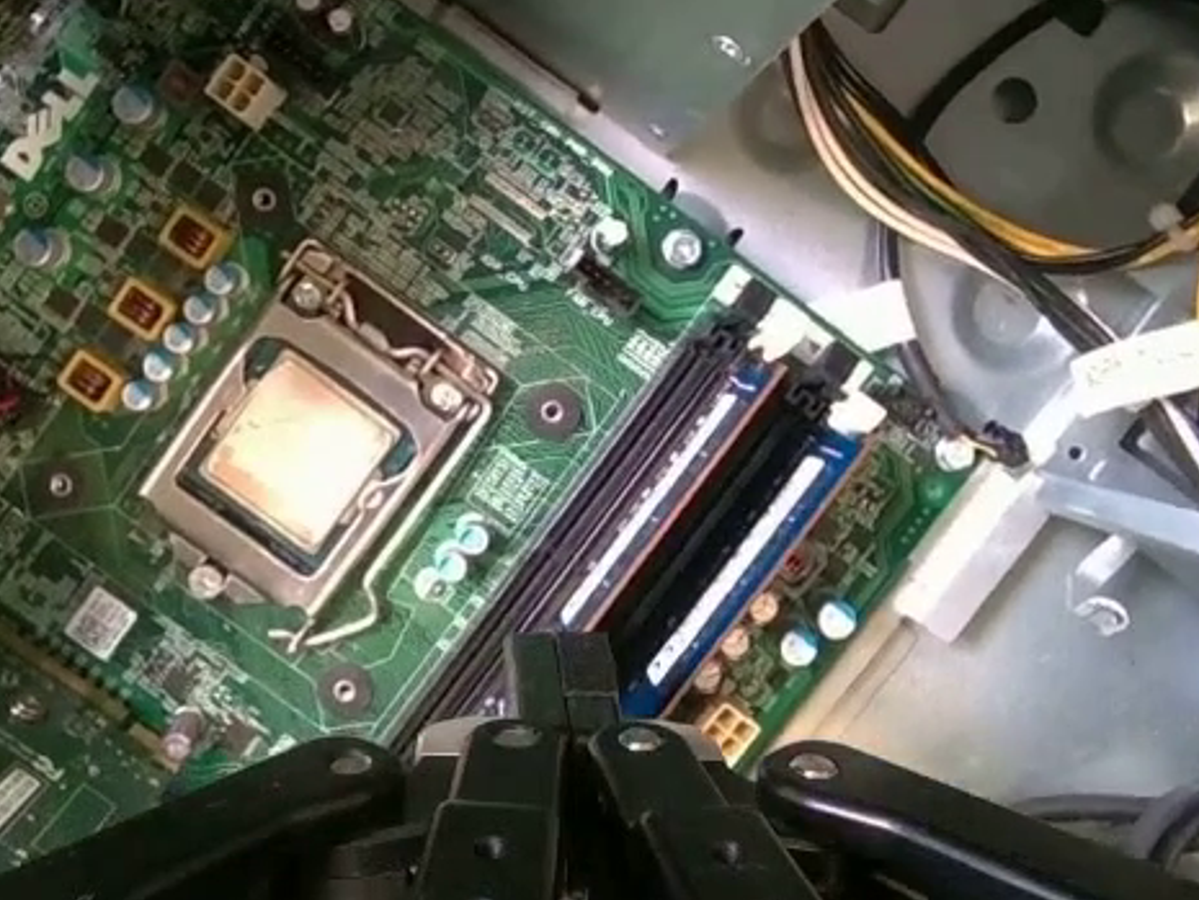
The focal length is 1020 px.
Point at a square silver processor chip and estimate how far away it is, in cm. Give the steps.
Location: (300, 450)
Edges: (251, 515), (343, 387)
Size in pixels = √((343 − 251)² + (515 − 387)²) = 158 px
True size ≈ 3.3 cm
Depth = focal length × true size ÷ size in pixels = 1020 × 3.3 ÷ 158 = 21.3 cm
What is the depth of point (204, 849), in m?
0.092
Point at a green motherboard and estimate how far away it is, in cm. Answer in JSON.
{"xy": [225, 339], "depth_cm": 21.2}
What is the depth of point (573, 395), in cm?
21.5
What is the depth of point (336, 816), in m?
0.101
